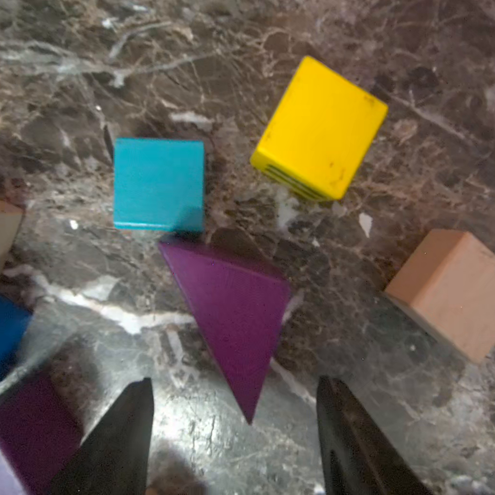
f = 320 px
[request] If a cursor that belongs on the yellow cube seen at (328, 117) sat on the teal cube seen at (159, 169) instead, which way would it be off, right or left?
(1) right
(2) left
[reply] (2)
[request] If we want the purple brick seen at (9, 454) and the yellow cube seen at (328, 117) less likely to touch, which way should the yellow cube seen at (328, 117) be nudged sideways in the picture, left or right?
(1) right
(2) left
[reply] (1)
[request] Would a sideways shift to the camera's left take the gripper toward or away from the purple brick seen at (9, 454)?
(1) away from
(2) toward
[reply] (2)
[request] Ranked by vertical place in the image, with rank 1 nearest the top edge, which of the teal cube seen at (159, 169) or the purple brick seen at (9, 454) has the higher-numbered rank?
(1) the teal cube
(2) the purple brick
[reply] (2)
[request] To slide the teal cube seen at (159, 169) away from the centre of the photo, which side of it should you push on, left or right?
(1) left
(2) right
[reply] (2)
